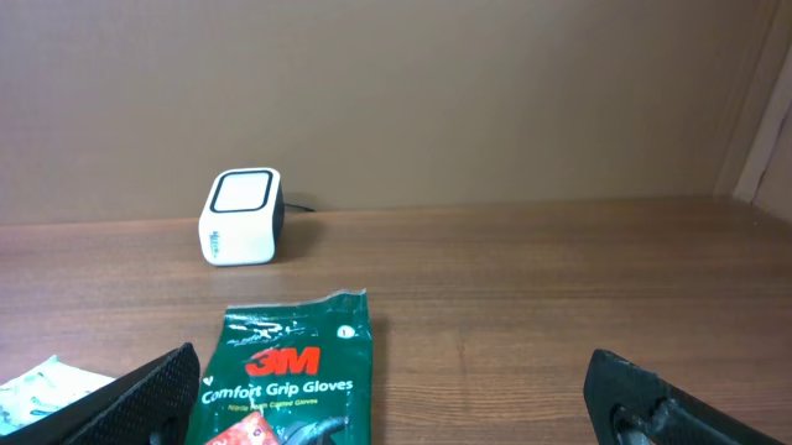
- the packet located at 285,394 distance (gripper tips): 23.1 cm
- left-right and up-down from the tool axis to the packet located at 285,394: 7.9 cm left; 16.6 cm down
